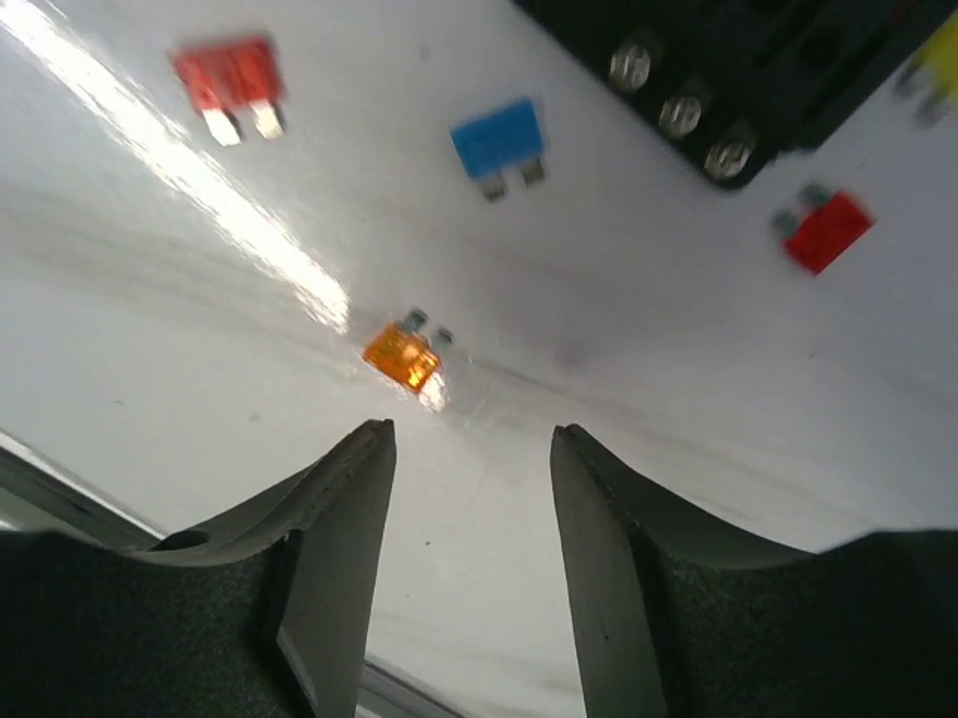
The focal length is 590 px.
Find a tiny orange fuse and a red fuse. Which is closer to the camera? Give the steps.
Tiny orange fuse: at (400, 352), depth: about 15.9 cm
Red fuse: at (231, 75), depth: about 12.2 cm
Compare the depths: 12.2 < 15.9
Closer: red fuse
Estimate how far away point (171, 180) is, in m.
0.135
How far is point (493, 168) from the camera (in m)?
0.134
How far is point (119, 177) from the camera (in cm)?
13.4
